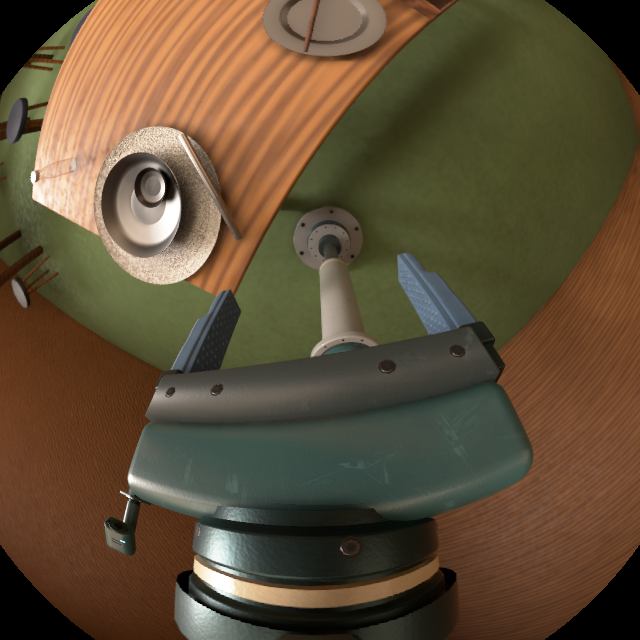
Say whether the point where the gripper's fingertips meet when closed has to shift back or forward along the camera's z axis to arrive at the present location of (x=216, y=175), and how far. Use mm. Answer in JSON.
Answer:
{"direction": "forward", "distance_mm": 264}

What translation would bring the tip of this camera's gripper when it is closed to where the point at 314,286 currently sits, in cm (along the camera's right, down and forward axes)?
(-3.0, -18.6, 131.1)

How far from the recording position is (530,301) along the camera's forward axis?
1.547 metres

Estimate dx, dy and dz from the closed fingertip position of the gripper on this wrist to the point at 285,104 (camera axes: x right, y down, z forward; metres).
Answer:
(-0.067, -0.420, 0.187)

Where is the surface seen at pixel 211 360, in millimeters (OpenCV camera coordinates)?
(-57, 21, 113)

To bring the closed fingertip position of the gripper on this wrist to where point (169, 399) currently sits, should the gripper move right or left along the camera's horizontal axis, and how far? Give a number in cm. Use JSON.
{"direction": "left", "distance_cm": 4.7}

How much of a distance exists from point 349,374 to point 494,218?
5.588ft

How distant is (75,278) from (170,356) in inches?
48.52

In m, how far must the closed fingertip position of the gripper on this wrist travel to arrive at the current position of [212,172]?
0.460

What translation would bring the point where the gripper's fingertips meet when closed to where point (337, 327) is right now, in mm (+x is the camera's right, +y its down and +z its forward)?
(46, 42, 419)

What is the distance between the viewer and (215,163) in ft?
1.340

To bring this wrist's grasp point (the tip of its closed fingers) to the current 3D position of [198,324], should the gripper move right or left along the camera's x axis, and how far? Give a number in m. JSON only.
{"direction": "left", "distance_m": 0.066}

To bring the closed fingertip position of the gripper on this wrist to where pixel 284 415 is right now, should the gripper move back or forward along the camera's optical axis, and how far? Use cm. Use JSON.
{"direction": "back", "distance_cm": 9.6}

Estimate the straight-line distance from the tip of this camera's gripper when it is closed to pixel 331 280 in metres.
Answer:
0.617

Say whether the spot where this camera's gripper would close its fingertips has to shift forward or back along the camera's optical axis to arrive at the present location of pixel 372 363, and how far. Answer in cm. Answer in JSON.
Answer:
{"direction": "back", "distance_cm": 8.9}

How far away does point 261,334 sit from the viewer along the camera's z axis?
1698 millimetres

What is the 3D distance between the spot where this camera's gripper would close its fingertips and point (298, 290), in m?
1.343

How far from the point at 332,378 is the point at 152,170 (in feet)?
2.021

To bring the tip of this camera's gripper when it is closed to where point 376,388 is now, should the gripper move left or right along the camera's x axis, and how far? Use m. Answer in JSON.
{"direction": "right", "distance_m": 0.018}

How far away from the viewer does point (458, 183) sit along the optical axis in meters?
1.034
